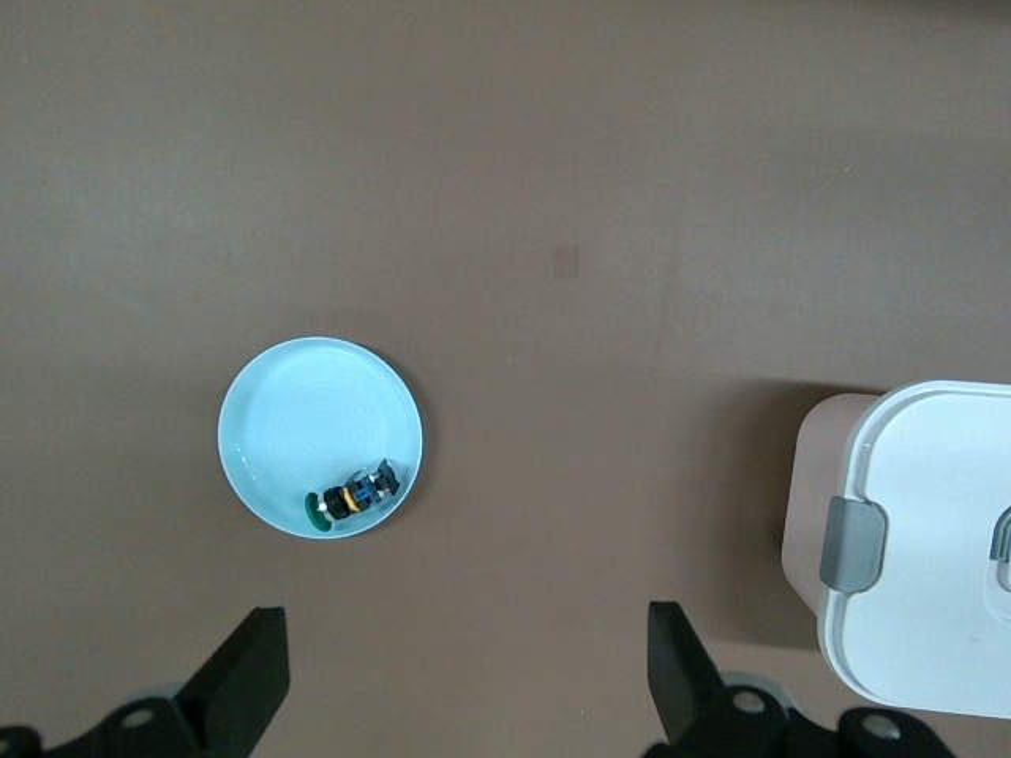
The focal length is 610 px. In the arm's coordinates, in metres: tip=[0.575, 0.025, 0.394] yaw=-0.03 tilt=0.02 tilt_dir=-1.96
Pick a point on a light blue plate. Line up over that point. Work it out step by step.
Light blue plate: pixel (318, 409)
Where the gripper would land: (503, 405)
Error right in the image ~ -0.171 m
Error up in the image ~ -0.001 m
Image right, in the arm's axes = (cos(yaw), sin(yaw)) = (cos(-0.03), sin(-0.03)) = (1.000, -0.030)
Image up, in the arm's axes = (-sin(yaw), cos(yaw)) = (0.030, 1.000)
Move = error right * image right + error up * image up = -0.171 * (1.000, -0.030) + (-0.001) * (0.030, 1.000) = (-0.171, 0.004) m
New position = tip + move = (0.575, 0.025) + (-0.171, 0.004) = (0.404, 0.029) m
Length of the move = sqrt((-0.171)**2 + 0.004**2) = 0.171 m
Lined up before the move (within 0.02 m)? 0.171 >= 0.02, so no
